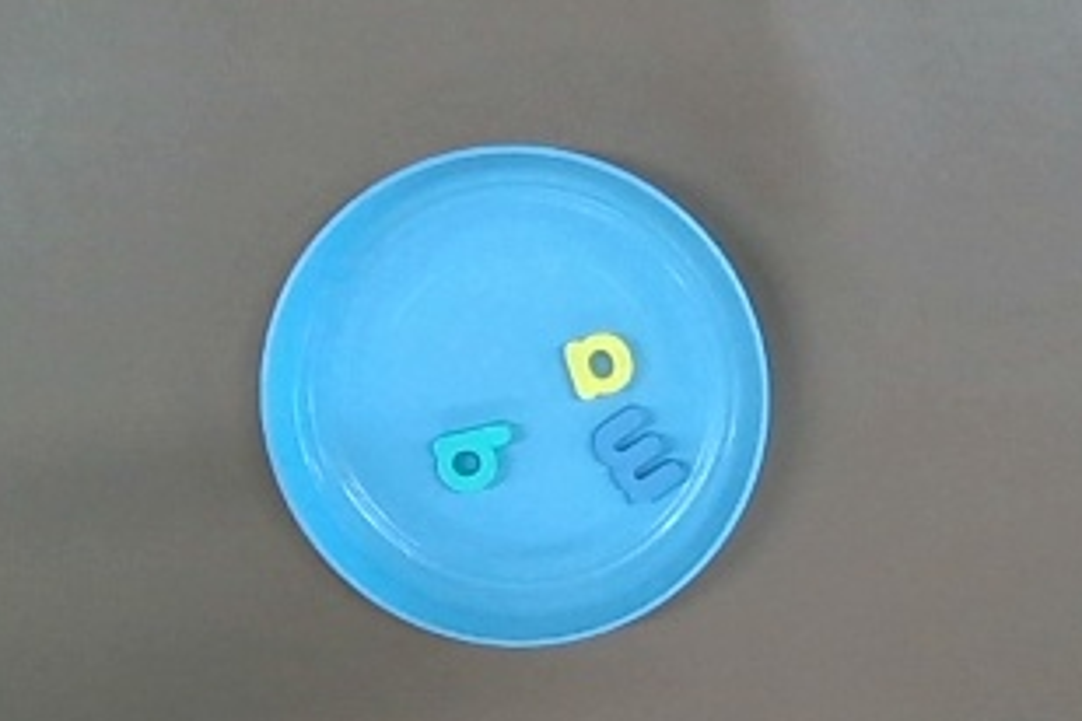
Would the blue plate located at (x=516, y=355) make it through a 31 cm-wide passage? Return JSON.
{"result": true}
